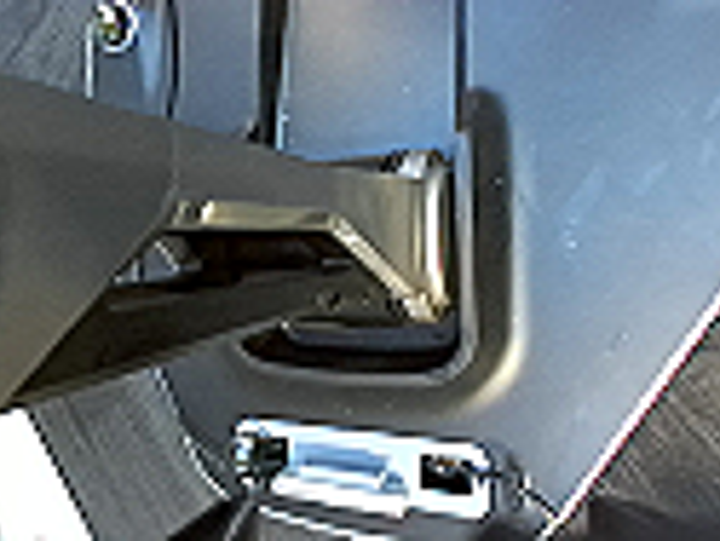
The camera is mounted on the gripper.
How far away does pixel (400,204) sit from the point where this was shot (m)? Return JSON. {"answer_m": 0.316}
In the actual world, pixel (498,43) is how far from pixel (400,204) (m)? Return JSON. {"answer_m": 0.175}
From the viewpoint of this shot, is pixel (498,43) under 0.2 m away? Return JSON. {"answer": false}
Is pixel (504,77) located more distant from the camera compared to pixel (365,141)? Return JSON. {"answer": false}
